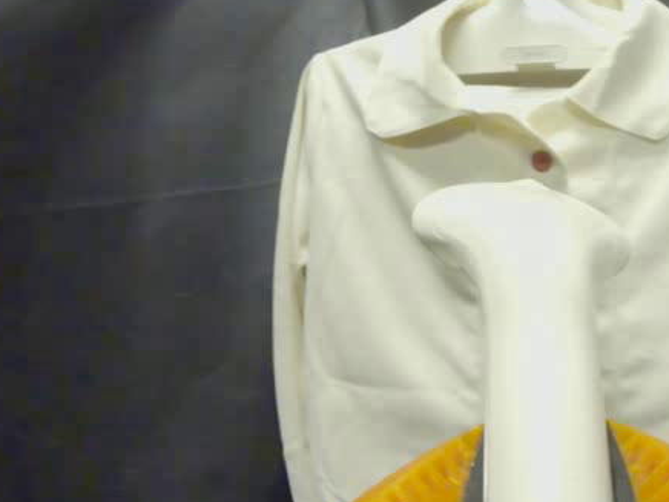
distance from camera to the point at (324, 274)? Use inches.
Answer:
Roughly 15.0 inches from the viewpoint.
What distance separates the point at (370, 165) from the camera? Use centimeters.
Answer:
About 36.0 centimeters.
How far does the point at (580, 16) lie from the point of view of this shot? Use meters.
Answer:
Maybe 0.298 meters.
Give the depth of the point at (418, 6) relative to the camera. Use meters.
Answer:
I'd estimate 0.653 meters.
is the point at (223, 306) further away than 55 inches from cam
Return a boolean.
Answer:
False
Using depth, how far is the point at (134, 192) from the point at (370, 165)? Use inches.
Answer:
About 11.9 inches.
